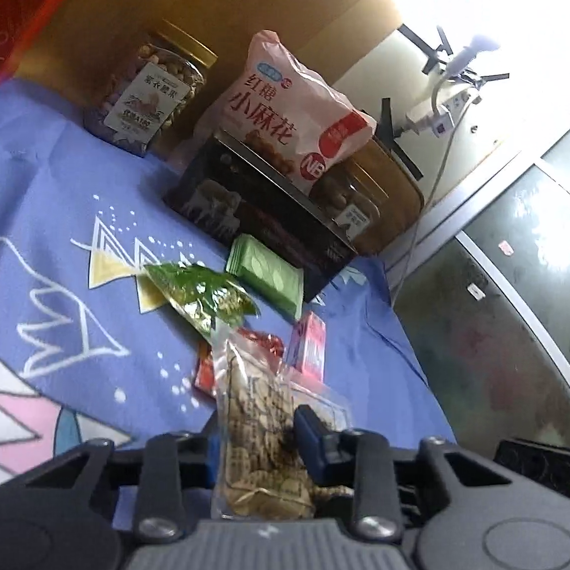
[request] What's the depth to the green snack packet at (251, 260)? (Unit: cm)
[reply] 34.3 centimetres
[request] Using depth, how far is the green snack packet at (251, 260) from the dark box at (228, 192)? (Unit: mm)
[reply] 73 millimetres
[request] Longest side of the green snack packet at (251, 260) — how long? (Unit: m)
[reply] 0.086 metres
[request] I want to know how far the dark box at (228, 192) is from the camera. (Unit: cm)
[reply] 34.6 centimetres
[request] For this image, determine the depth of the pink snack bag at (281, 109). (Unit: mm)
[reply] 426 millimetres
